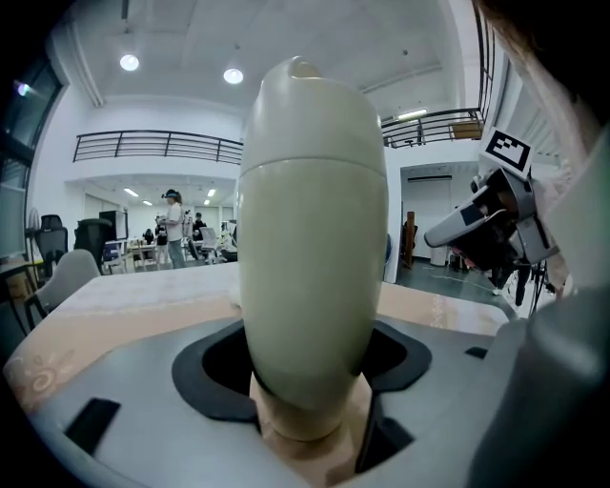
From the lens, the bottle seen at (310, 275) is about 6 cm away.
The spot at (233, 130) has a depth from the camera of 380 cm.
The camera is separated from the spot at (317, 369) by 6 cm.
